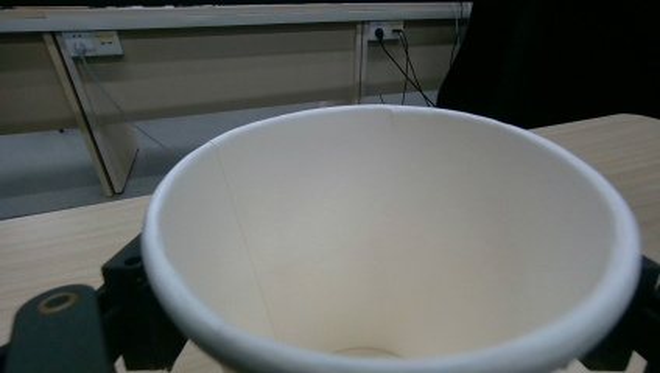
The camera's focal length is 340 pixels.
Give me the range from the camera to the spot at (69, 240). Give it in centimetres.
=> 24cm
How far from the camera would you say the spot at (91, 69) is? Give it in centimetres.
=> 127cm
Looking at this photo, is the spot at (109, 78) farther from the camera than the spot at (341, 244)? Answer yes or no.
=> Yes
